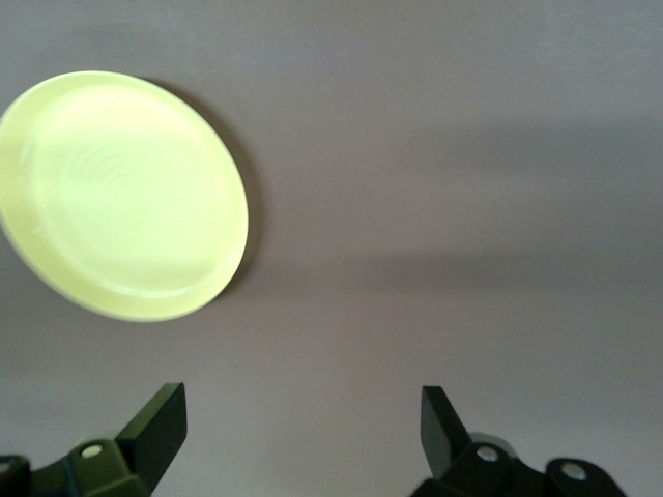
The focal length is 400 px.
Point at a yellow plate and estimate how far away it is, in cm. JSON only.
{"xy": [122, 199], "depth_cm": 30.2}
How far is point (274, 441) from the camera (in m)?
0.396
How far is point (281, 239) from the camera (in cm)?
31.2
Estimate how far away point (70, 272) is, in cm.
32.3
